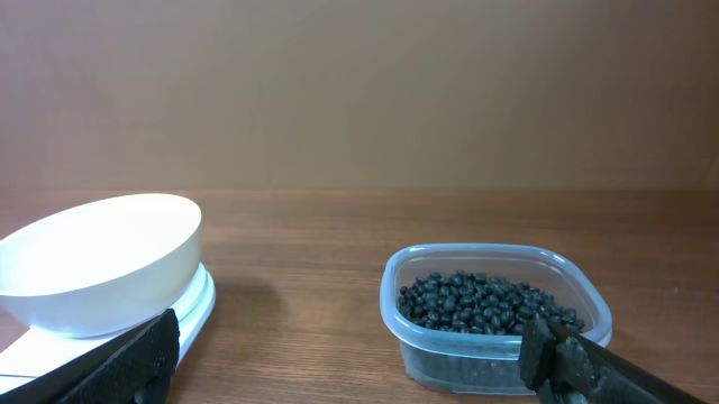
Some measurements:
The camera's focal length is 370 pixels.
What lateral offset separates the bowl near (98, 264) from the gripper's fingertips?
The horizontal offset in the image from the tool tip to the bowl near (98, 264) is 26.7 centimetres to the left.

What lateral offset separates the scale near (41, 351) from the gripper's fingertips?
The horizontal offset in the image from the tool tip to the scale is 26.5 centimetres to the left.

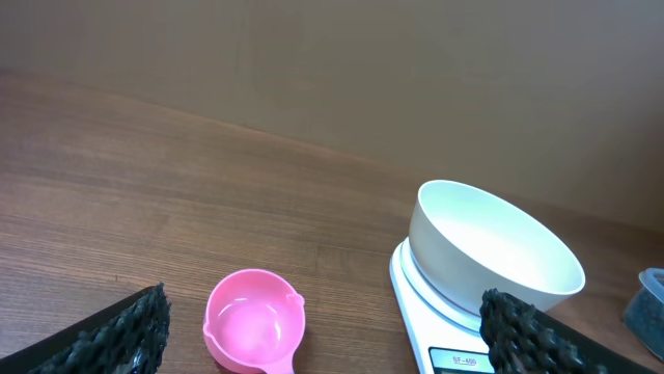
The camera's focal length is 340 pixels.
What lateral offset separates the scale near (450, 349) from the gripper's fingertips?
The horizontal offset in the image from the tool tip to the scale is 10.2 centimetres to the right.

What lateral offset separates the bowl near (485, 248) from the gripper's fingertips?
The horizontal offset in the image from the tool tip to the bowl near (485, 248) is 18.1 centimetres to the right.

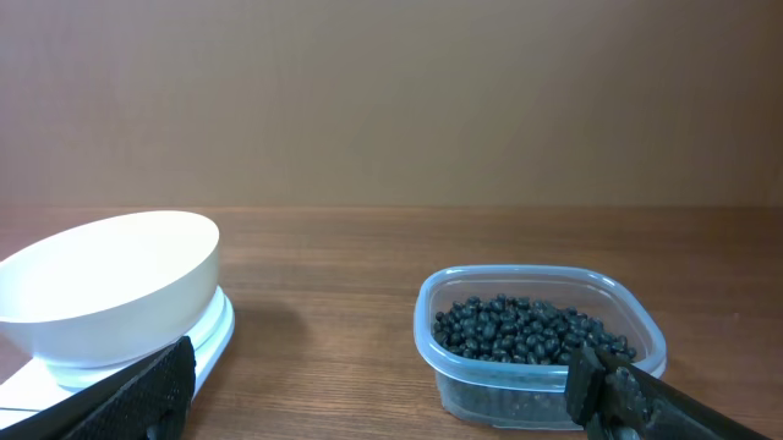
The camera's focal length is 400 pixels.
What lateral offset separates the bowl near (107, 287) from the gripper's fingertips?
The horizontal offset in the image from the tool tip to the bowl near (107, 287) is 26.7 centimetres to the left.

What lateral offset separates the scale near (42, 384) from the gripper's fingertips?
The horizontal offset in the image from the tool tip to the scale is 26.6 centimetres to the left.

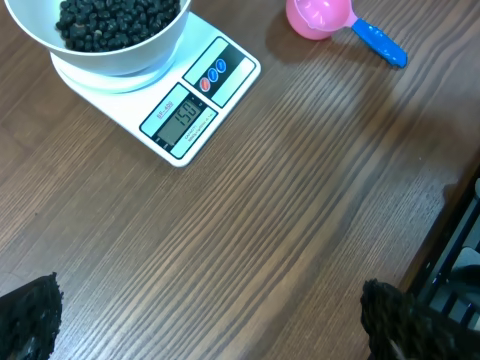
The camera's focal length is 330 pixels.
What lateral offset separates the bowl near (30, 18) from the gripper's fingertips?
The horizontal offset in the image from the tool tip to the bowl near (30, 18) is 16.9 centimetres to the left.

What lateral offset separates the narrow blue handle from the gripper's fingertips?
The horizontal offset in the image from the tool tip to the narrow blue handle is 18.2 centimetres to the right.

